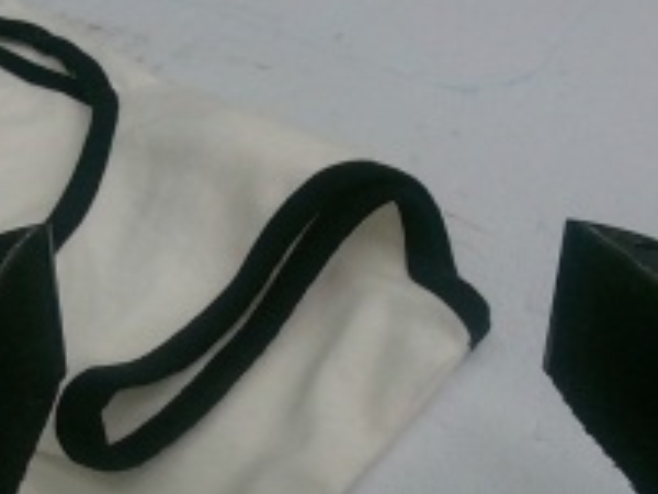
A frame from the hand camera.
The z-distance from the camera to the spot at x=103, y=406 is 157 millimeters.
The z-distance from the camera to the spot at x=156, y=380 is 165 millimeters.
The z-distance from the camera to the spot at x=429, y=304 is 191 millimeters.
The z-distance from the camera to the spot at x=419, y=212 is 206 millimeters.
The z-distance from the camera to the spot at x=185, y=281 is 190 millimeters.
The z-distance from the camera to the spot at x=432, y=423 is 166 millimeters.
